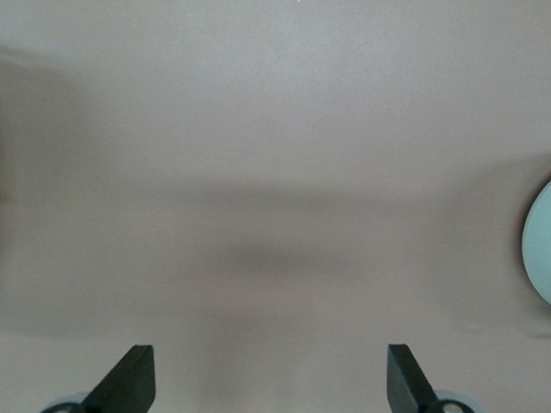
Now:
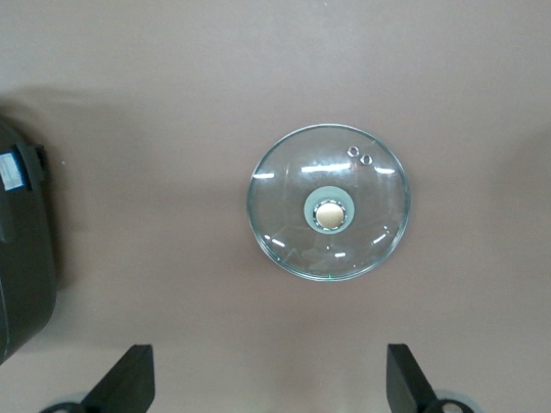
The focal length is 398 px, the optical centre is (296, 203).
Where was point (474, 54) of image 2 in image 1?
[444, 76]
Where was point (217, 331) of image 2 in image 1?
[144, 329]
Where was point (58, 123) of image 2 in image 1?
out of view
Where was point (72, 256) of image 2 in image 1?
out of view
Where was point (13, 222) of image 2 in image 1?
out of view
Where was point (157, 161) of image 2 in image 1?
[101, 139]
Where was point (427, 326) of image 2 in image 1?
[365, 348]
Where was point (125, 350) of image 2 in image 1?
[40, 338]
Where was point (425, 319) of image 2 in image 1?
[363, 340]
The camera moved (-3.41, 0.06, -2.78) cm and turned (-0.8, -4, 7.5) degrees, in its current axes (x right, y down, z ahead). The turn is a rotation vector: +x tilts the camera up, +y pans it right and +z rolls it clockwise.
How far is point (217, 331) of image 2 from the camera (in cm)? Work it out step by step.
Same point in image 1: (144, 329)
Lens distortion: small
With the camera's turn undone = (144, 329) rotated by (0.8, 4, -7.5) degrees = (192, 337)
Shift in x = 192 - 217 = -25 px
Pixels from centre = 192 - 296 = -104 px
Depth = (focal length · move right - pixels from centre · move ahead) / shift = (398 · (-3.41) - (-104) · (-2.78)) / (-25) = (-1357.18 - 289.12) / (-25) = -1646.3 / (-25) = 65.9 cm
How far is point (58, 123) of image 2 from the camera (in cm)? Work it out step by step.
Same point in image 1: out of view, so can't triangulate
Depth ≈ 57.4 cm
